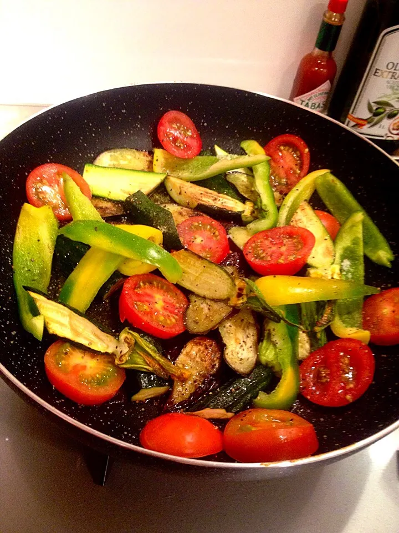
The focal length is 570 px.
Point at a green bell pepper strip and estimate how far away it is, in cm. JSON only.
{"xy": [32, 261], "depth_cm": 36.5}
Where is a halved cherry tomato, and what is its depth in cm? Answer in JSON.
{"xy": [269, 436], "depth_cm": 30.0}
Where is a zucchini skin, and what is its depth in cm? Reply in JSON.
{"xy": [237, 391], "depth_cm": 34.0}
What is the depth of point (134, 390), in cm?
34.2
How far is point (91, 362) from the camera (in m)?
0.337
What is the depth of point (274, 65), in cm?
51.2
